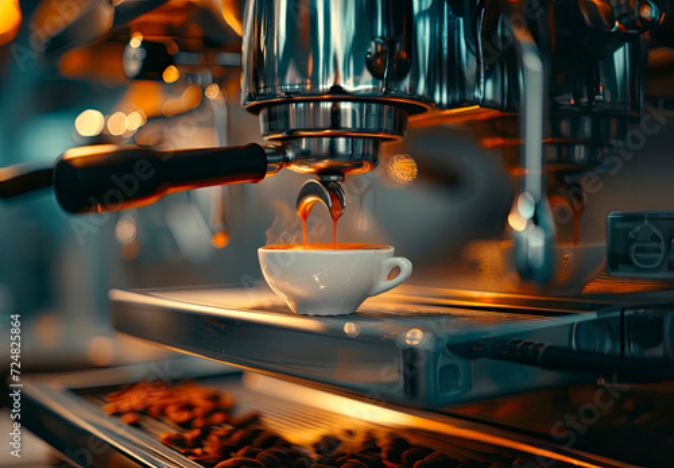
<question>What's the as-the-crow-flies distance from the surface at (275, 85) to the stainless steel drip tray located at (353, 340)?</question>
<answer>15.0 centimeters</answer>
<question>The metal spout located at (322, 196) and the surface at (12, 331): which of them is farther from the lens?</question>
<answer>The surface at (12, 331)</answer>
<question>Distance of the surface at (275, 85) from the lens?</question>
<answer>59.2 centimeters</answer>
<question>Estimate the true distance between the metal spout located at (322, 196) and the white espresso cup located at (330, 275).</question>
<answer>5.7 centimeters</answer>
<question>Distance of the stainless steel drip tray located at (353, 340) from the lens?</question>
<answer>54.0 centimeters</answer>
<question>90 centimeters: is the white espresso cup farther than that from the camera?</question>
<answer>No</answer>
